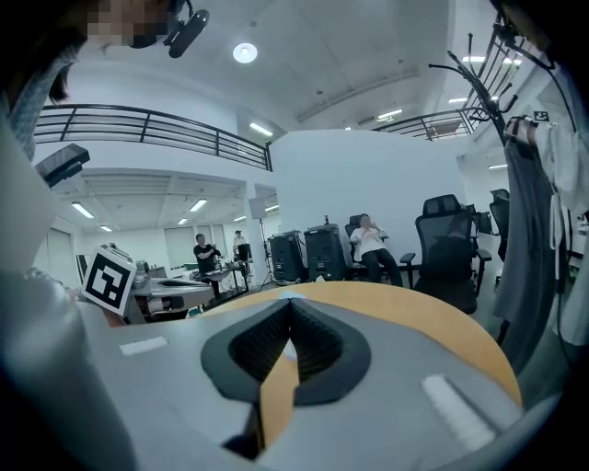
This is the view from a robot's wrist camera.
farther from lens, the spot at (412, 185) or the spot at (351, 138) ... the spot at (351, 138)
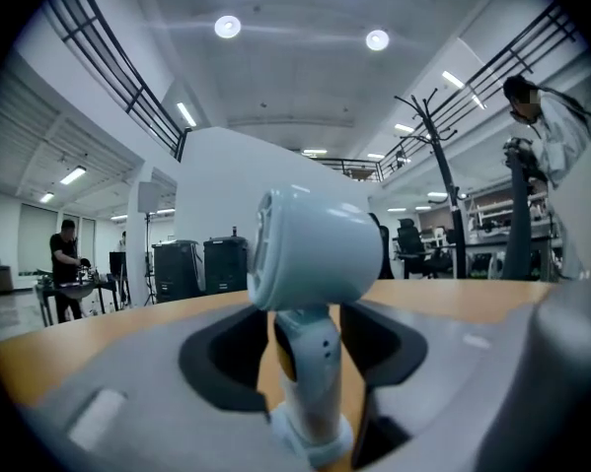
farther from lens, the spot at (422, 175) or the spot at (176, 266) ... the spot at (422, 175)
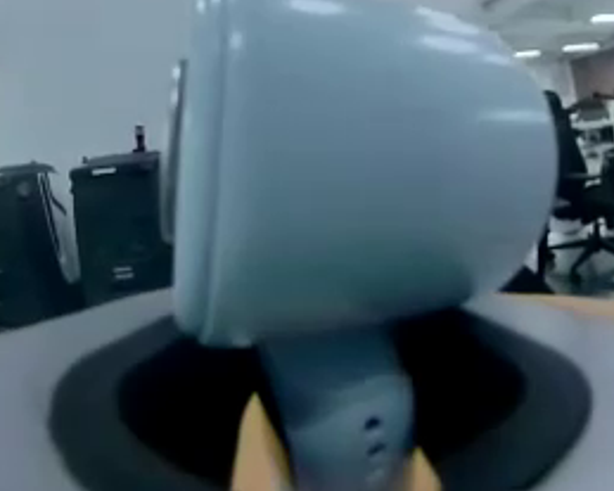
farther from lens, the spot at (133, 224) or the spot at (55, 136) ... the spot at (55, 136)
